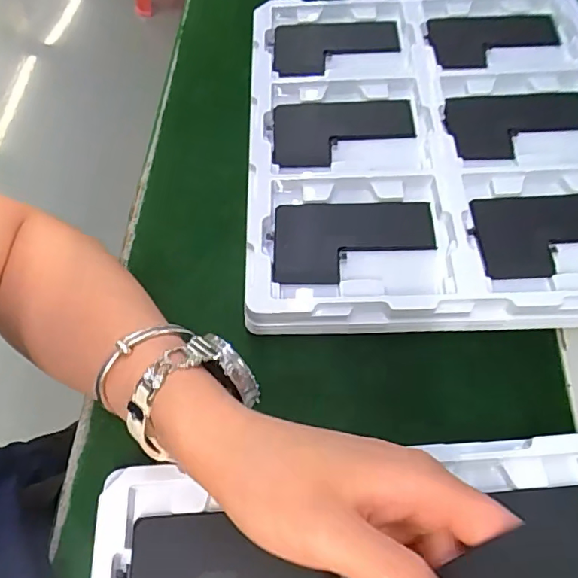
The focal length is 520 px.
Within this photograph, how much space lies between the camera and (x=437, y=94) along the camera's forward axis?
406 mm

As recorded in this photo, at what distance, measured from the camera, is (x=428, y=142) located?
387 mm

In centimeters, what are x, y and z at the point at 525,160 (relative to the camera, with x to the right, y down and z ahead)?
(16.8, -9.1, 37.7)

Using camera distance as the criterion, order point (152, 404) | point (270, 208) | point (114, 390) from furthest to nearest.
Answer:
point (270, 208), point (114, 390), point (152, 404)

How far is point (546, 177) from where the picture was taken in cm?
36.8

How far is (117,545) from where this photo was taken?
266mm

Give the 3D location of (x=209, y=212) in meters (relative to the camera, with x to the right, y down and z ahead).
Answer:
(-0.060, -0.057, 0.391)

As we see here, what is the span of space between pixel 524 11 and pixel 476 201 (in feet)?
0.71

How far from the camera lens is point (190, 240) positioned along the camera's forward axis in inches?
15.11

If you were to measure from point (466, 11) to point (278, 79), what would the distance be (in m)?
0.18

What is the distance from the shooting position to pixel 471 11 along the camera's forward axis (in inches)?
18.25

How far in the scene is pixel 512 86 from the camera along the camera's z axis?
0.41 meters

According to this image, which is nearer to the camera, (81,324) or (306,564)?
(306,564)

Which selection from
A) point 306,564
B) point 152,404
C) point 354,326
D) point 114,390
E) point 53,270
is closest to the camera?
point 306,564

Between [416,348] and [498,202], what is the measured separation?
11.7cm

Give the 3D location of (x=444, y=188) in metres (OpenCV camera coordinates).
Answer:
(0.107, -0.069, 0.365)

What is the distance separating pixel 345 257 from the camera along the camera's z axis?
0.34m

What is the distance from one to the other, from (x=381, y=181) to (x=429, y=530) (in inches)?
9.58

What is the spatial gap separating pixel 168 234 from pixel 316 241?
114mm

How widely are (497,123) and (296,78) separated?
0.523ft

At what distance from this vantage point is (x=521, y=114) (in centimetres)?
40.1

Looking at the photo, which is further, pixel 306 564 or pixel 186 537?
pixel 186 537

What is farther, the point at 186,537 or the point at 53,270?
the point at 53,270
